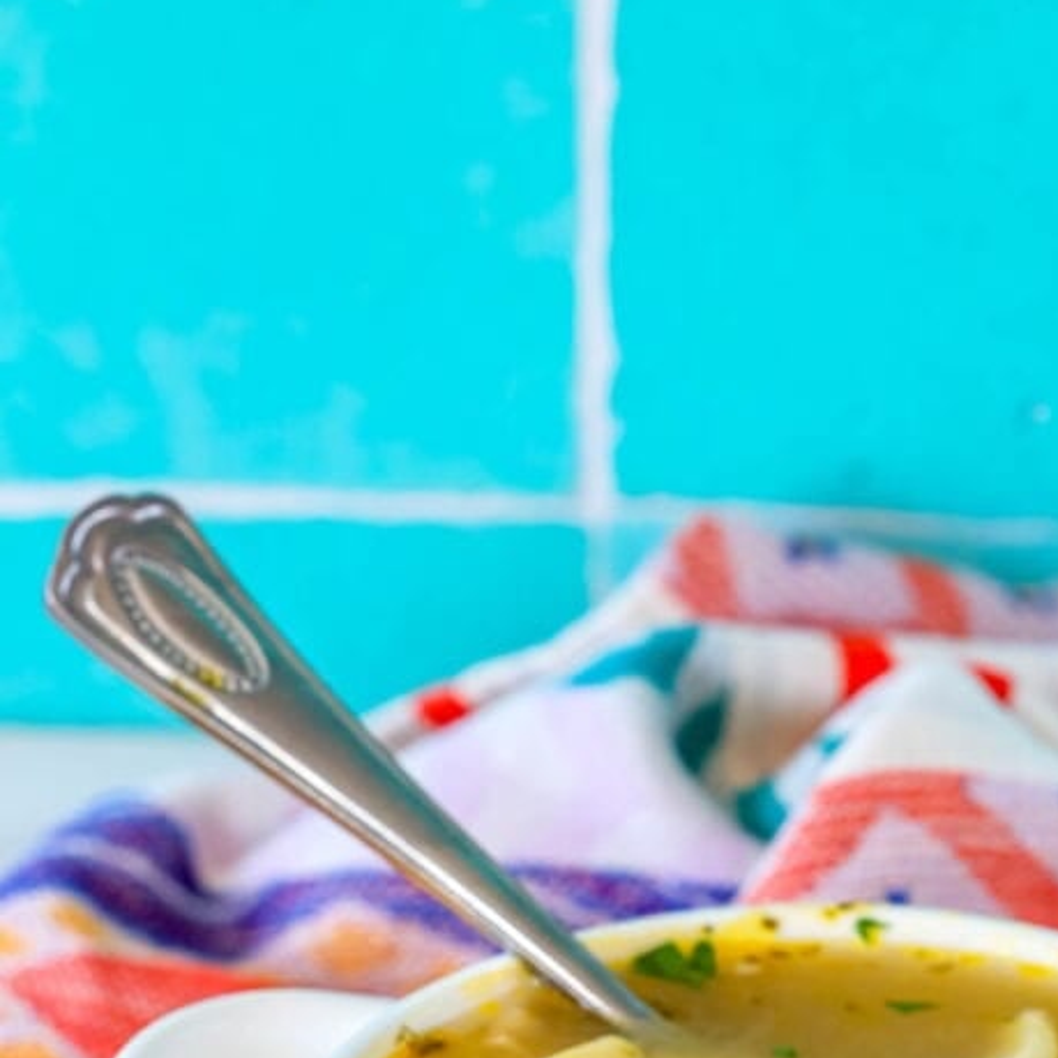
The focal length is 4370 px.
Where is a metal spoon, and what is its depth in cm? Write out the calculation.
Location: (291, 724)
Edge pixels: (70, 526), (664, 1033)
Size in pixels = sqrt((664 - 70)**2 + (1033 - 526)**2) = 781 px
Actual size ~ 10.0 cm
Depth = focal length * actual size / size in pixels = 4370 * 10.0 / 781 = 56.0 cm
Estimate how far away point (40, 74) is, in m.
0.709
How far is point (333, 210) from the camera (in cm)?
71.7
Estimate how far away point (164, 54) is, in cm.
70.8
